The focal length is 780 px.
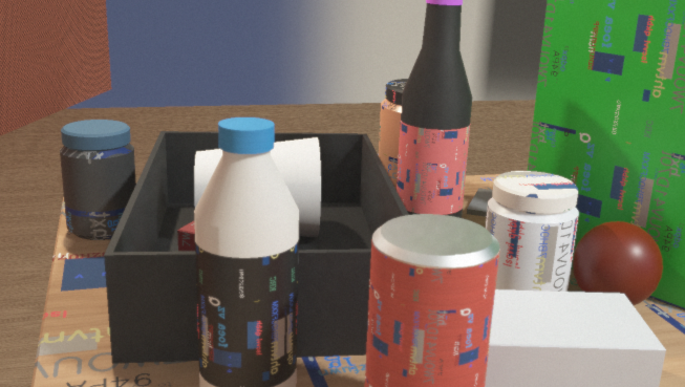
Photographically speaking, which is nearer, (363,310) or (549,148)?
(363,310)

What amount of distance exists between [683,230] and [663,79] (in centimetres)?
11.6

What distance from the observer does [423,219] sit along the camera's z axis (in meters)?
0.419

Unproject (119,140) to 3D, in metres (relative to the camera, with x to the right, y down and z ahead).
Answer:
(-0.189, -0.045, 0.671)

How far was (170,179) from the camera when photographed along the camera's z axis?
77.1 centimetres

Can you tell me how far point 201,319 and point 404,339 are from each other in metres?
0.126

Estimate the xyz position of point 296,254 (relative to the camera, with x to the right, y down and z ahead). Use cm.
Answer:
(-2.6, 3.5, 44.4)

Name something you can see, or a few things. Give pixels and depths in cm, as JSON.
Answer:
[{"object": "box", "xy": [571, 356], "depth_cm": 44.6}, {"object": "bottle", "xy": [436, 111], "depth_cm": 63.6}, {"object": "jar", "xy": [533, 230], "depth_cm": 55.6}]

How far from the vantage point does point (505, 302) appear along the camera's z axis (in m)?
0.495

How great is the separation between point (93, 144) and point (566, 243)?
39.2 centimetres

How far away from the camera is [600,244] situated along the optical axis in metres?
0.571

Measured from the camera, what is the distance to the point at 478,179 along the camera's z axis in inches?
35.35

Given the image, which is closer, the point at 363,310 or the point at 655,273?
the point at 363,310

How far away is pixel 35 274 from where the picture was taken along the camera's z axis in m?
2.658

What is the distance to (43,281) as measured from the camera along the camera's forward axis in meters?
2.607

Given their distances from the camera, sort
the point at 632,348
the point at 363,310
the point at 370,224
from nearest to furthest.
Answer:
the point at 632,348 < the point at 363,310 < the point at 370,224

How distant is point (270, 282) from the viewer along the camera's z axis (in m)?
0.430

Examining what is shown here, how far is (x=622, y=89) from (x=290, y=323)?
0.327 meters
